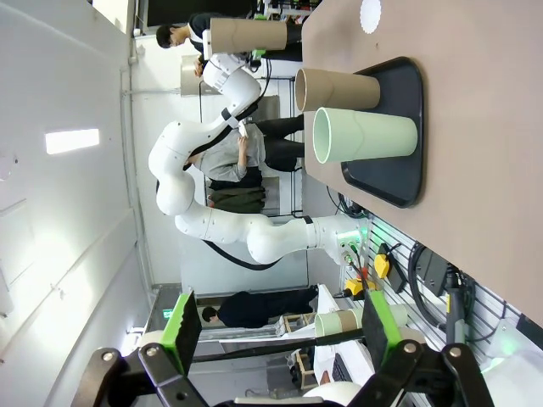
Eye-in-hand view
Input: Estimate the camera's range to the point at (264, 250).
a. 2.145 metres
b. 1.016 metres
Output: b
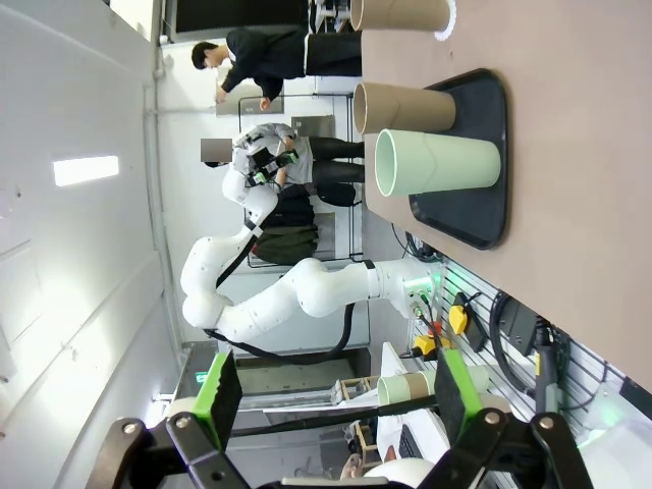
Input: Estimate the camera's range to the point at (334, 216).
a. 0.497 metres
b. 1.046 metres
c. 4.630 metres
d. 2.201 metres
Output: c
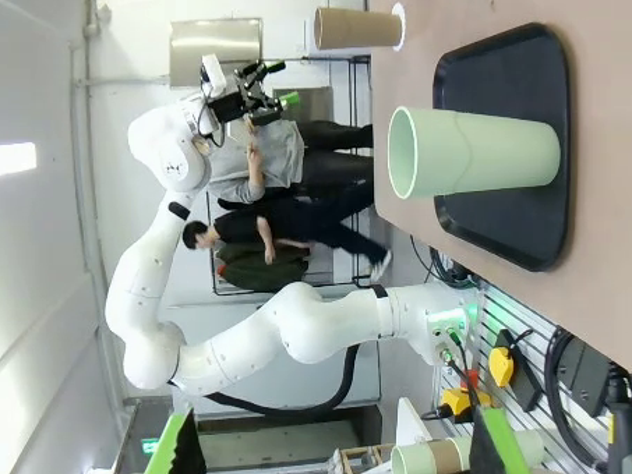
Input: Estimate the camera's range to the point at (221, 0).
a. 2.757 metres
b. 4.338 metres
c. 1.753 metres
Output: b
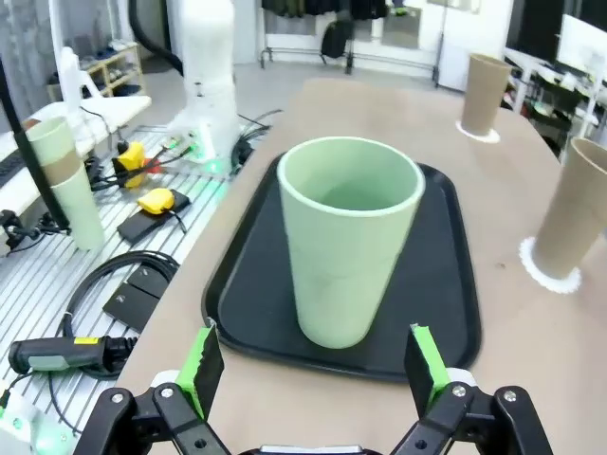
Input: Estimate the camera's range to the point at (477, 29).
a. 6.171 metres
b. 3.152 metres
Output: b
